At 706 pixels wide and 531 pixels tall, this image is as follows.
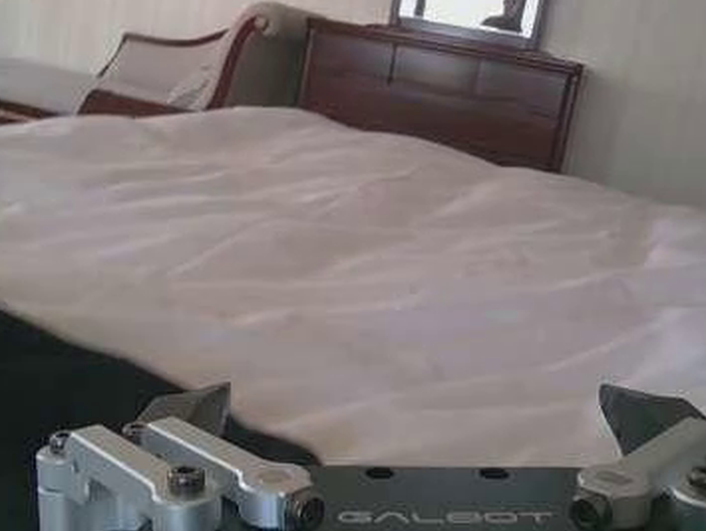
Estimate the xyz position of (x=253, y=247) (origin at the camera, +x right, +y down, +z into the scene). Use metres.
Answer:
(-0.089, -0.017, 0.704)

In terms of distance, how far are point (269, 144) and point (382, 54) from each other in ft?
6.388

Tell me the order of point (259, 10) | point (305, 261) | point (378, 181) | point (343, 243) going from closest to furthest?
point (305, 261), point (343, 243), point (378, 181), point (259, 10)

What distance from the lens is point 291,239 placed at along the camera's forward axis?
0.744 m

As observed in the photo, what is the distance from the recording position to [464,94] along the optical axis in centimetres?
311.7

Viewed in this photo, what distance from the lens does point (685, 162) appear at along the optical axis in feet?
11.012

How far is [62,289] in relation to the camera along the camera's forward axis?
1.763 feet

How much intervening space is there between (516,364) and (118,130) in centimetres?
74.9

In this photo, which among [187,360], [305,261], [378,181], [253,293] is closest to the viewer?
[187,360]

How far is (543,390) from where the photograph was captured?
539 mm

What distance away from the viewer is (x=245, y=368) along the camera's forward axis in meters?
0.484

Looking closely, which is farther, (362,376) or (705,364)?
(705,364)

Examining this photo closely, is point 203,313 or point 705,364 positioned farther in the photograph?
point 705,364

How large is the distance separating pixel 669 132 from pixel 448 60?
1.063 m

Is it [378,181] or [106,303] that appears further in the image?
[378,181]

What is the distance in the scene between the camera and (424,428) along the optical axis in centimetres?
45.8

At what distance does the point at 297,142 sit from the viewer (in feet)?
4.663

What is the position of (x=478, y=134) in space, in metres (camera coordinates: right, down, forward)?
(0.511, -0.534, 3.131)

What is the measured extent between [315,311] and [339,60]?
282.3cm

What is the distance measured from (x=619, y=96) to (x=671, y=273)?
2.790m

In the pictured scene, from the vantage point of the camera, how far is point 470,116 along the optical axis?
10.254ft

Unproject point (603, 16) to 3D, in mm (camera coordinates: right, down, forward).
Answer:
(1106, -1096, 3334)
